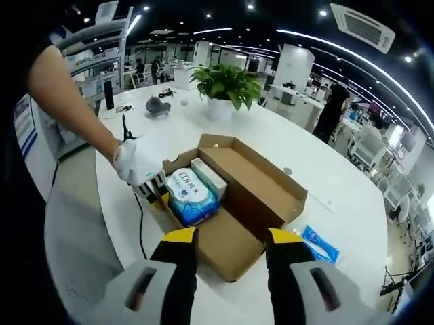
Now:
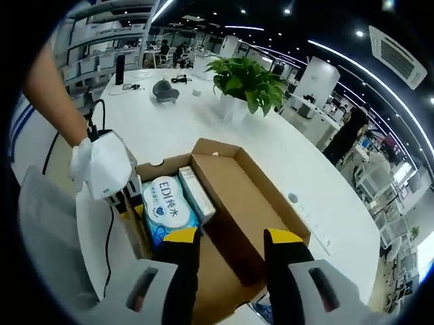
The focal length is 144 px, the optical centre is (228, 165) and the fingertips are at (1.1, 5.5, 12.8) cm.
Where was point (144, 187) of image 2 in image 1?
[166, 179]
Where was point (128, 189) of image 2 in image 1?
[156, 181]
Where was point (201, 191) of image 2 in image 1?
[212, 172]
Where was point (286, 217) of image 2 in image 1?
[285, 185]
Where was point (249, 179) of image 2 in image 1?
[248, 161]
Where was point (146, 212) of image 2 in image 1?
[172, 197]
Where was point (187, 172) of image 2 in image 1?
[198, 161]
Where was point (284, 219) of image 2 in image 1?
[283, 186]
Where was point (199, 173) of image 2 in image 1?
[208, 160]
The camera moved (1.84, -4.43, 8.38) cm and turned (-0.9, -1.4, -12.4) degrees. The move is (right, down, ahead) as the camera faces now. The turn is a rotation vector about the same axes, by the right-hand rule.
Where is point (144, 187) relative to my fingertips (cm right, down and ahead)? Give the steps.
Match in image 1: (166, 179)
Lens distortion: too large to triangulate
Estimated depth ≈ 24.0 cm
Right of the camera ≈ -16.2 cm
Down from the camera ≈ 4.2 cm
From the fingertips = (right, down, depth) − fingertips = (-16.2, 4.2, 24.0) − (1.1, 5.5, 12.8) = (-17.3, -1.3, 11.2) cm
Would closing now pinch that exact spot? no
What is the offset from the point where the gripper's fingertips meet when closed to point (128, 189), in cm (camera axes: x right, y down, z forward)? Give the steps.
Match in image 1: (156, 181)
Lens distortion: too large to triangulate
Estimated depth ≈ 19.5 cm
Right of the camera ≈ -16.7 cm
Down from the camera ≈ 4.1 cm
From the fingertips = (right, down, depth) − fingertips = (-16.7, 4.1, 19.5) − (1.1, 5.5, 12.8) = (-17.8, -1.4, 6.7) cm
Would closing now pinch that exact spot? no
